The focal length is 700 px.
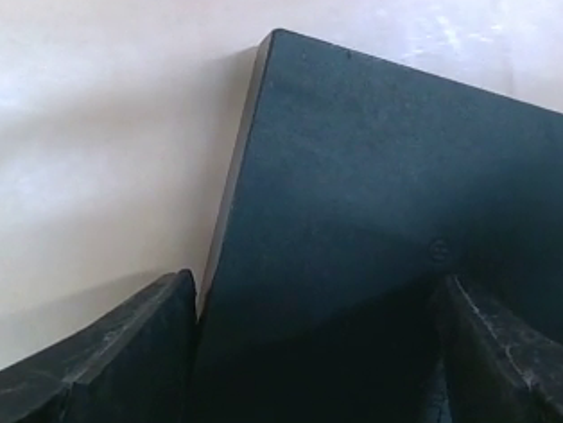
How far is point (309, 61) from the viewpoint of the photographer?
134 millimetres

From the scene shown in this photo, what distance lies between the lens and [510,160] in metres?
0.141

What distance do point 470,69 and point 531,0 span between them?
0.023 m

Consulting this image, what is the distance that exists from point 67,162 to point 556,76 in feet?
0.388

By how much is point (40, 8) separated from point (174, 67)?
3.0 cm

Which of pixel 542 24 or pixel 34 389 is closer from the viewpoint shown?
pixel 34 389

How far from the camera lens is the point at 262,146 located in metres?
0.135

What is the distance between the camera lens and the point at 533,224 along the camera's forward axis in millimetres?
143

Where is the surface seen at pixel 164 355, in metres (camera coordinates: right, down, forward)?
(-0.020, 0.025, 0.124)

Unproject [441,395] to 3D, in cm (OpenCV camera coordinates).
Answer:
(3.4, 3.9, 14.5)

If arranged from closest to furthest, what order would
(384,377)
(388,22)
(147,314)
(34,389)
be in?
1. (34,389)
2. (147,314)
3. (384,377)
4. (388,22)

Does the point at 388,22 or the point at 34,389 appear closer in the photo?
the point at 34,389

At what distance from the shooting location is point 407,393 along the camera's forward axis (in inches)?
5.66

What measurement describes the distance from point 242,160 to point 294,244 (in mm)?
19

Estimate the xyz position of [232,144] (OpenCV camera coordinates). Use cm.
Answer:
(-1.1, -1.5, 16.1)

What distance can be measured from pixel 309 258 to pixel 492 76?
69 millimetres

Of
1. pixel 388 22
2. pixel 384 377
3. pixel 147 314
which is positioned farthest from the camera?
pixel 388 22

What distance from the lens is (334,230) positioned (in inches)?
5.46

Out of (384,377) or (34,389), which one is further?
(384,377)

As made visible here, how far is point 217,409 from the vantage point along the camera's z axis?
139 millimetres

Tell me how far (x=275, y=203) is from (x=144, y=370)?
0.135ft

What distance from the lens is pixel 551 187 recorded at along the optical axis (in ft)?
0.469

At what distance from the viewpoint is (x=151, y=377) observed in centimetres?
11.6
